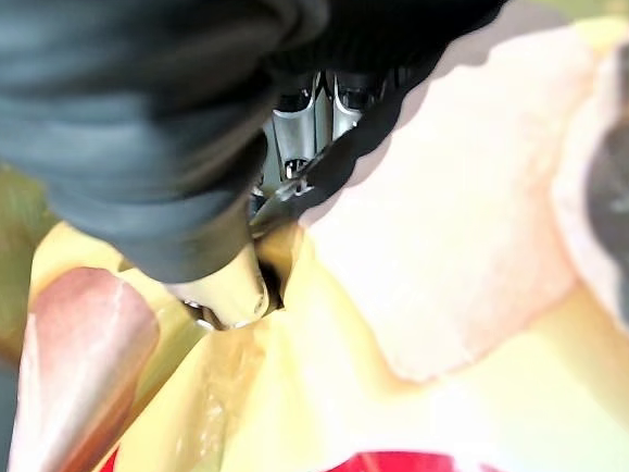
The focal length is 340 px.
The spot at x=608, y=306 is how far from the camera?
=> around 6.3 centimetres
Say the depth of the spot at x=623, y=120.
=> around 8.1 centimetres
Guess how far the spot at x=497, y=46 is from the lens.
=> around 8.6 centimetres
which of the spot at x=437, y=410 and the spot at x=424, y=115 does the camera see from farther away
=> the spot at x=424, y=115
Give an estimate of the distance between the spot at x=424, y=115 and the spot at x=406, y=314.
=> around 4.8 centimetres
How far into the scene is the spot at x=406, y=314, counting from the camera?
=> around 7.3 centimetres
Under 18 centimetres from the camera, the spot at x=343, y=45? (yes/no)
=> yes
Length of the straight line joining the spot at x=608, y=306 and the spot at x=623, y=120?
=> around 4.5 centimetres
